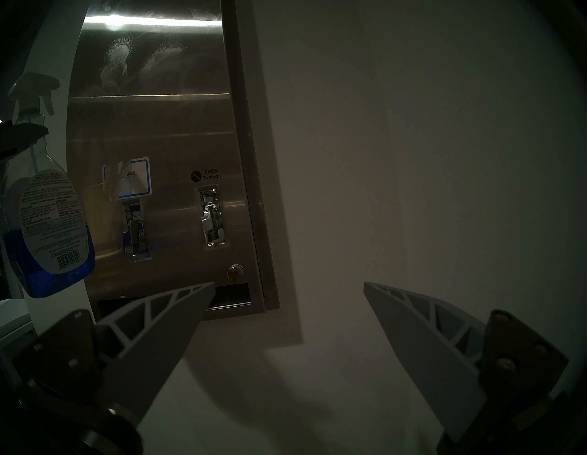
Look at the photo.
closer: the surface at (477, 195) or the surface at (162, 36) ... The surface at (162, 36)
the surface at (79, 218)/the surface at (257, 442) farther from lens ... The surface at (257, 442)
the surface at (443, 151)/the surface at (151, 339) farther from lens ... The surface at (443, 151)
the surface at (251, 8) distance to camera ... 36.0 cm
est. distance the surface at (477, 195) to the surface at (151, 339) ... 54.8 cm
